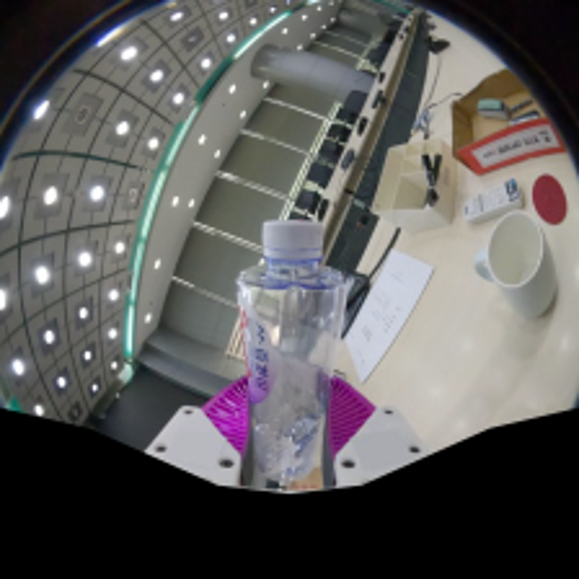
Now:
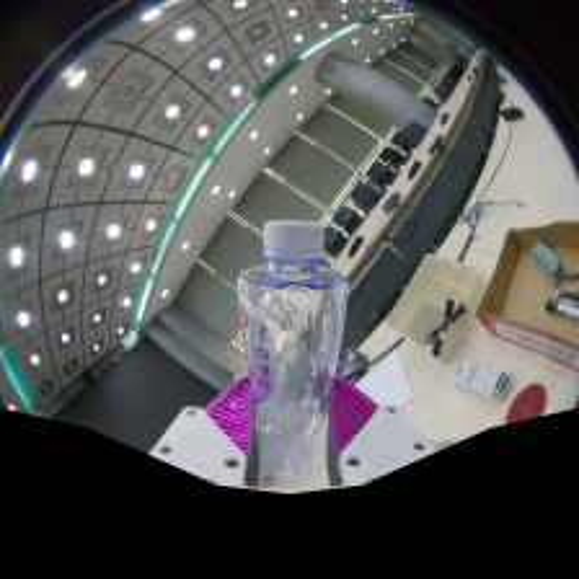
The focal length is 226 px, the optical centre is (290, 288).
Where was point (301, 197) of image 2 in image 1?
[259, 191]
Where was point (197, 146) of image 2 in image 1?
[150, 159]
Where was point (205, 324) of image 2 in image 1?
[195, 339]
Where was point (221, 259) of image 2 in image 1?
[195, 271]
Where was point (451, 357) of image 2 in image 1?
[452, 214]
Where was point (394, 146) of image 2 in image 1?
[339, 121]
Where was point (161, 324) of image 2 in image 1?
[152, 350]
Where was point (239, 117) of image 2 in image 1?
[185, 124]
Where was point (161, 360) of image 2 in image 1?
[161, 385]
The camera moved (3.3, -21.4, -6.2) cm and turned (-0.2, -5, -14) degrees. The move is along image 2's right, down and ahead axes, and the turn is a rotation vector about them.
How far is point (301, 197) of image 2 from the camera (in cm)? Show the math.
Same point in image 1: (259, 191)
Lens distortion: too large to triangulate
Depth ≈ 515.6 cm
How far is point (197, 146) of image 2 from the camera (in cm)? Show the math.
Same point in image 1: (150, 159)
Lens distortion: too large to triangulate
Depth ≈ 239.7 cm
